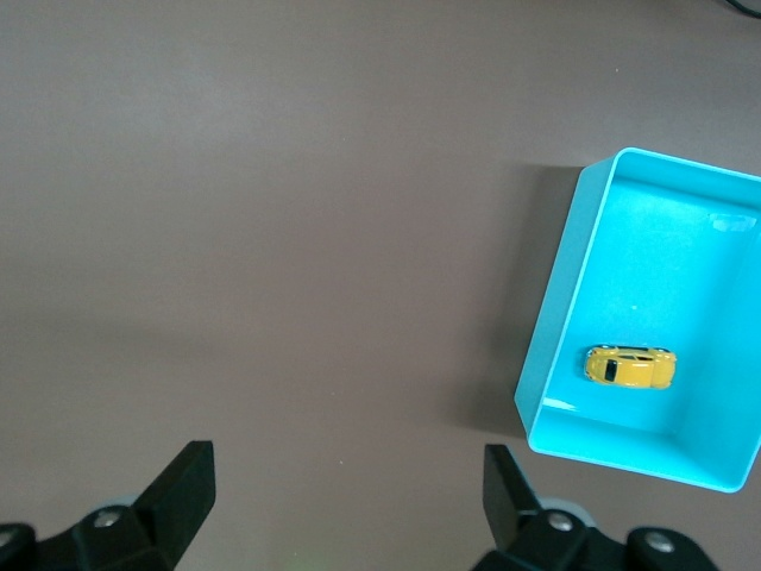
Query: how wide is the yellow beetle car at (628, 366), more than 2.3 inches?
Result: Nope
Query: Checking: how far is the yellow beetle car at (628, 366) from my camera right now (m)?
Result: 0.534 meters
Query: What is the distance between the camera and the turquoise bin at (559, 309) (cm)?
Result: 47.4 centimeters
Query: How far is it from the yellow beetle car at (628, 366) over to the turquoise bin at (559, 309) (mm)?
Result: 139 millimeters
